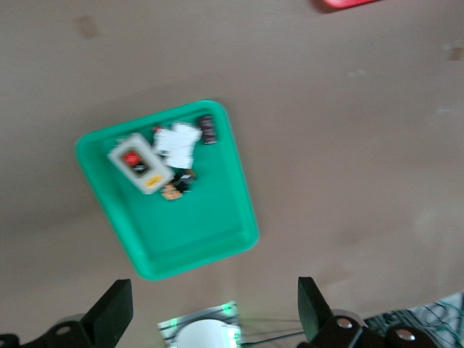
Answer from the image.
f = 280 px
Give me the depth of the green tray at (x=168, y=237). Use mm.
594 mm.
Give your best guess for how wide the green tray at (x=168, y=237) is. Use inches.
10.5 in.
